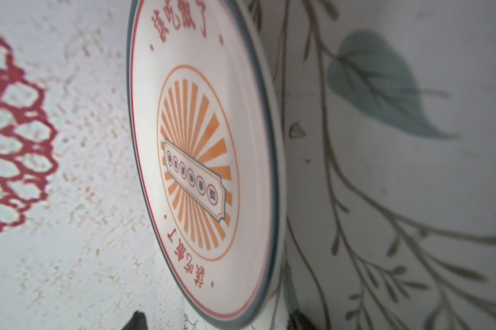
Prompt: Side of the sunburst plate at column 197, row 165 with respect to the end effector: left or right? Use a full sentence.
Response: For alignment with the sunburst plate at column 197, row 165, the direction of travel is left.

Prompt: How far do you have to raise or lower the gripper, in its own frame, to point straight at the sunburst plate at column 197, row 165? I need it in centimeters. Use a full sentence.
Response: The vertical component of the sunburst plate at column 197, row 165's offset from the gripper axis, in the wrist image, is 4.3 centimeters up.

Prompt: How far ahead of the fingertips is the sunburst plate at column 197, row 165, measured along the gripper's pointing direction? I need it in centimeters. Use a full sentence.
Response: Moving straight along its axis, the tool tip reaches the level of the sunburst plate at column 197, row 165 after 6.8 centimeters.

